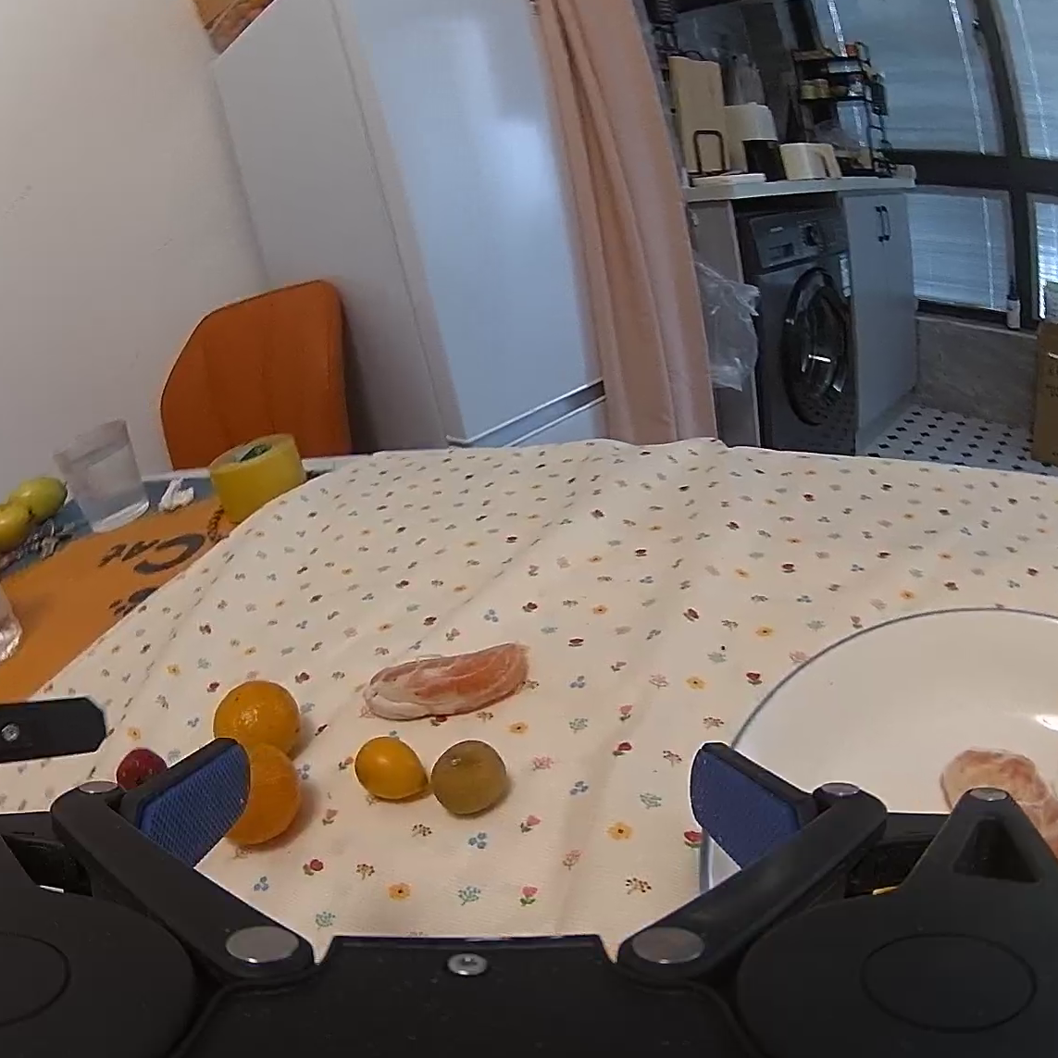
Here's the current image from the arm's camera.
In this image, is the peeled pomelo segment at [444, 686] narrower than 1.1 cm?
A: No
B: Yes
A
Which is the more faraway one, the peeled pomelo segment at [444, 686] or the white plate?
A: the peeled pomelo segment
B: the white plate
A
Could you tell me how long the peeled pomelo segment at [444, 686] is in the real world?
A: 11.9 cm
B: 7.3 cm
B
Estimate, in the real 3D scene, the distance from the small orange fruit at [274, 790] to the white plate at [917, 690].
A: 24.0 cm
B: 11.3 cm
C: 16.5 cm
A
